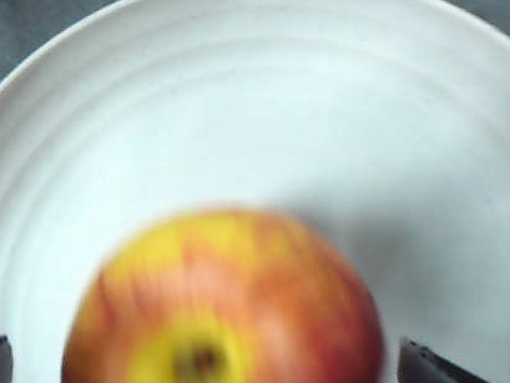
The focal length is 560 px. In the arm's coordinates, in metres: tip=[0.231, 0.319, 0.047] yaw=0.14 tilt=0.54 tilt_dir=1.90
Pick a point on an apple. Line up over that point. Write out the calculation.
Apple: at (223, 354)
Spot straight below the gripper: (217, 352)
Offset right in the image ≈ 0.004 m
Offset up in the image ≈ 0.000 m
Image right, in the arm's axes = (cos(yaw), sin(yaw)) = (cos(0.14), sin(0.14)) = (0.990, 0.140)
Image up, in the arm's axes = (-sin(yaw), cos(yaw)) = (-0.140, 0.990)
Move = offset right * image right + offset up * image up = 0.004 * (0.990, 0.140) + 0.000 * (-0.140, 0.990) = (0.004, 0.001) m
Goal = tip + move = (0.231, 0.319) + (0.004, 0.001) = (0.235, 0.320) m
Length of the move = sqrt(0.004^2 + 0.001^2) = 0.004 m
Lined up already (within 0.02 m)? 0.004 < 0.02, so yes
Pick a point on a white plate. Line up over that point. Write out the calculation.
White plate: at (346, 101)
Spot straight below the gripper: (217, 352)
Offset right in the image ≈ 0.035 m
Offset up in the image ≈ 0.075 m
Image right, in the arm's axes = (cos(yaw), sin(yaw)) = (cos(0.14), sin(0.14)) = (0.990, 0.140)
Image up, in the arm's axes = (-sin(yaw), cos(yaw)) = (-0.140, 0.990)
Move = offset right * image right + offset up * image up = 0.035 * (0.990, 0.140) + 0.075 * (-0.140, 0.990) = (0.024, 0.079) m
Goal = tip + move = (0.231, 0.319) + (0.024, 0.079) = (0.255, 0.398) m
Length of the move = sqrt(0.024^2 + 0.079^2) = 0.083 m
Lined up already (within 0.02 m)? 0.083 >= 0.02, so no
